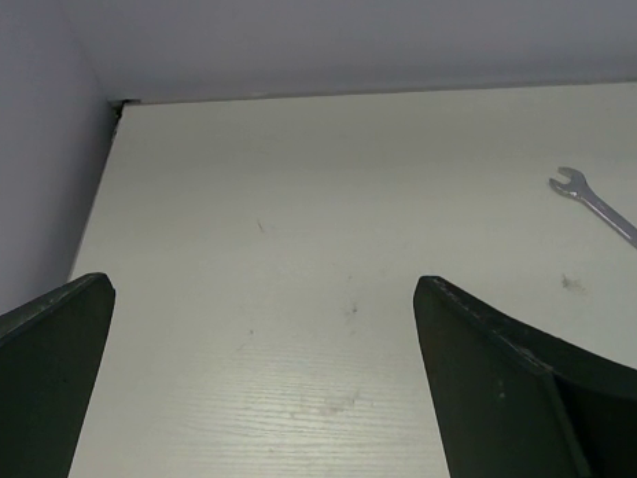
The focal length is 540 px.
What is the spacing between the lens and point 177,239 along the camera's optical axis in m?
0.549

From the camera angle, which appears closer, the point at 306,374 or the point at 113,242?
the point at 306,374

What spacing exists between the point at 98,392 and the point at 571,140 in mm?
532

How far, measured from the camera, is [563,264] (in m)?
0.500

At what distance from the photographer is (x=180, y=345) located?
1.590 ft

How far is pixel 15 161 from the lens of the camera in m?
0.498

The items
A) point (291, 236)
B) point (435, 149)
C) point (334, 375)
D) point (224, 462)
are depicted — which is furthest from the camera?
point (435, 149)

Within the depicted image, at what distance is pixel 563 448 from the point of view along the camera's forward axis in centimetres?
7.5

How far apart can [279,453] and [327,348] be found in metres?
0.096

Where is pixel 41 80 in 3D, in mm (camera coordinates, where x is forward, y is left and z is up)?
(540, 291, 167)

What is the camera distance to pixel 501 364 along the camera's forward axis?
95 mm

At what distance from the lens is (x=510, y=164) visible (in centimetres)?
56.9

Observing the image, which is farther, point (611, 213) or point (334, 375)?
point (611, 213)

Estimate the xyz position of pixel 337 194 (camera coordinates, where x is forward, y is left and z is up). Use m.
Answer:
(0.566, -0.019, 0.047)

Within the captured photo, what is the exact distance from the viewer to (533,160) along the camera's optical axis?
1.867 ft

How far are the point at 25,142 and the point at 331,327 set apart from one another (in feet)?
1.156

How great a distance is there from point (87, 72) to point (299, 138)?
0.280m

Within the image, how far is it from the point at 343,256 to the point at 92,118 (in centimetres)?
37.2

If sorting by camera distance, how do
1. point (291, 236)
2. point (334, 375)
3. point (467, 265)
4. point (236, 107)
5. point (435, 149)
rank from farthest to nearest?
point (236, 107), point (435, 149), point (291, 236), point (467, 265), point (334, 375)

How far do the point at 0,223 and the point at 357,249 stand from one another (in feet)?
1.104

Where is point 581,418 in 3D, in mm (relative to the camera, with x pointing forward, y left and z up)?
(71, -34, -23)

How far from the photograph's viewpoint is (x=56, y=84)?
57.0 centimetres

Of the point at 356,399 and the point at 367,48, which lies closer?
the point at 356,399
